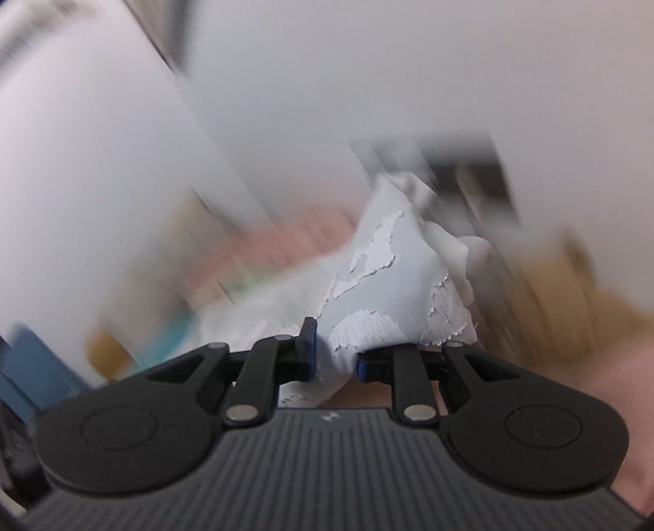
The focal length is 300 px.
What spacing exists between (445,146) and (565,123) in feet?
0.49

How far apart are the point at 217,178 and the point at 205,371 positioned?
130.3 cm

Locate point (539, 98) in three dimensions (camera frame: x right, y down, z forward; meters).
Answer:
(0.174, -0.130, 0.186)

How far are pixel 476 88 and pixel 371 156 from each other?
0.23m

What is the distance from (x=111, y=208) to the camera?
103.1 cm

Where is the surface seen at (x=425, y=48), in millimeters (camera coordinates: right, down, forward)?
(91, -199, 236)

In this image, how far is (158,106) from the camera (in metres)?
1.04

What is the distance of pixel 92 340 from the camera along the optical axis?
1.05 m

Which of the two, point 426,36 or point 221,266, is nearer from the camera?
point 426,36

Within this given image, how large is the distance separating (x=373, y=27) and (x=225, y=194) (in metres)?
1.13

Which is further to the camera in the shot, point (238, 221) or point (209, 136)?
point (238, 221)

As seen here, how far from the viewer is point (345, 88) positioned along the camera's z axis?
0.37 metres

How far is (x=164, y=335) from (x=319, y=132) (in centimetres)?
88.5

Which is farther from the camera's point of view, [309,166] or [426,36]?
[309,166]

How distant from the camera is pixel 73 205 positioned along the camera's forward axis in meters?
0.94

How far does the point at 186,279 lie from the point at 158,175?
0.48m

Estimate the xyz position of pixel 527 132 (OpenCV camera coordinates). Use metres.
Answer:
(0.179, -0.111, 0.219)

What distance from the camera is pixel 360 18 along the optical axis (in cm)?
25.8

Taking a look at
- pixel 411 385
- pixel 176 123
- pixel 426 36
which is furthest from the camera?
pixel 176 123

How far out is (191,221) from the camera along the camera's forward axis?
1.11 meters

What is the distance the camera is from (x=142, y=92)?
98.5 cm

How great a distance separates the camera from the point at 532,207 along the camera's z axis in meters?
0.27

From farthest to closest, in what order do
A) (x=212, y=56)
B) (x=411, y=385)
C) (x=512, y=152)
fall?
(x=212, y=56) → (x=512, y=152) → (x=411, y=385)
